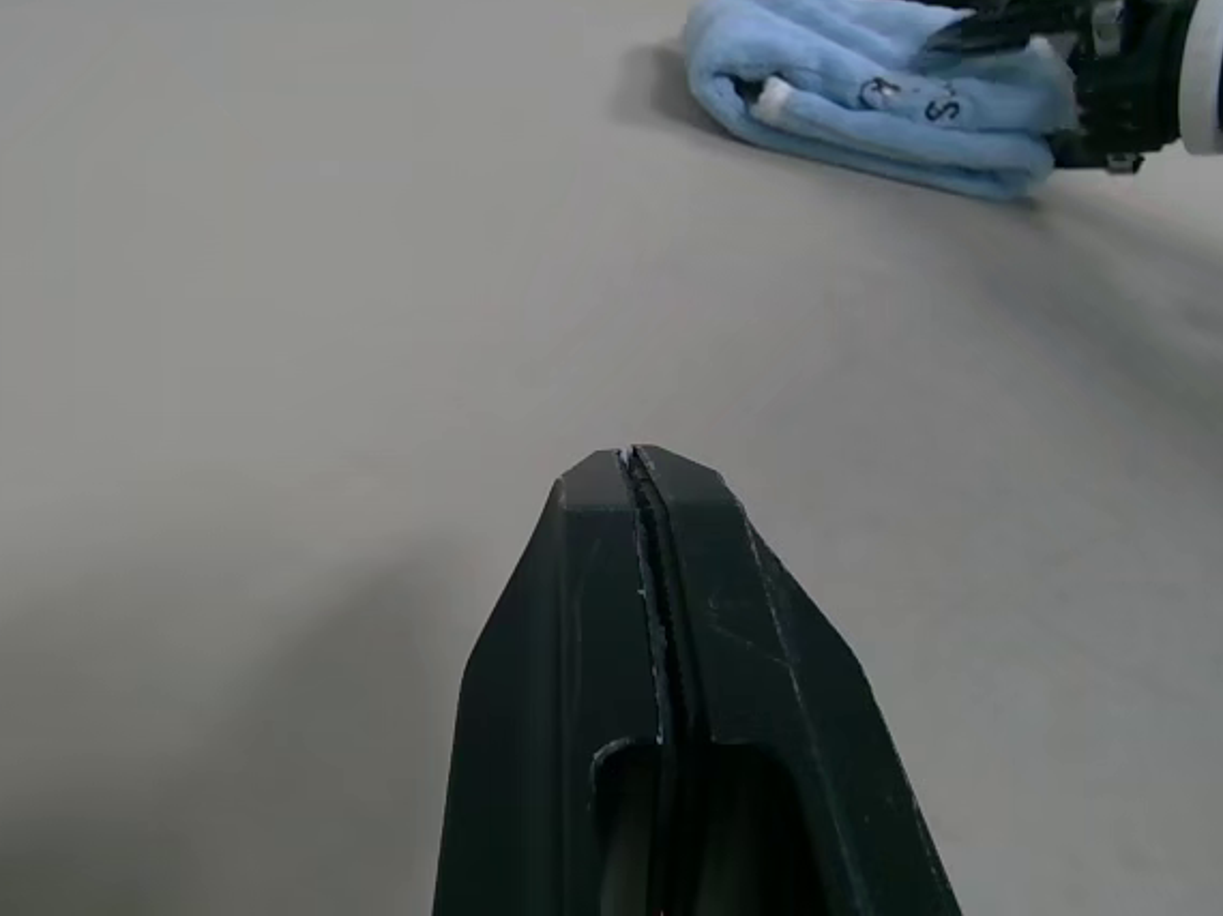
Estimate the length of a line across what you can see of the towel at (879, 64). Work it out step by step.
Physical size ≈ 7.8 cm
Edge pixels: (856, 167), (895, 0)
Apparent size = √((895 - 856)² + (167 - 0)²) = 171 px
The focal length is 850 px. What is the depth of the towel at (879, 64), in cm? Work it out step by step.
Distance from the camera = focal length · physical size / apparent size = 850 · 7.8 / 171 = 38.8 cm
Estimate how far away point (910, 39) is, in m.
0.373
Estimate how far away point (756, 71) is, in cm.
36.7
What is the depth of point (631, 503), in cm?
7.9
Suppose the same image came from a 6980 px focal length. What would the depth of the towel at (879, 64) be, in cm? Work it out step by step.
Distance from the camera = focal length · physical size / apparent size = 6980 · 7.8 / 171 = 318.4 cm
